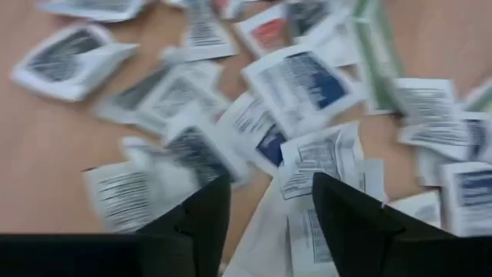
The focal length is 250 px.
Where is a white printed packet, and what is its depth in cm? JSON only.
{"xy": [62, 70], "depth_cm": 13.0}
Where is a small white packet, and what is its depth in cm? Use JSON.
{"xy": [260, 30], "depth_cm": 15.4}
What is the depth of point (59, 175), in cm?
12.2
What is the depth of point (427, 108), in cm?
14.8
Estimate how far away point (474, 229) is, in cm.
13.7
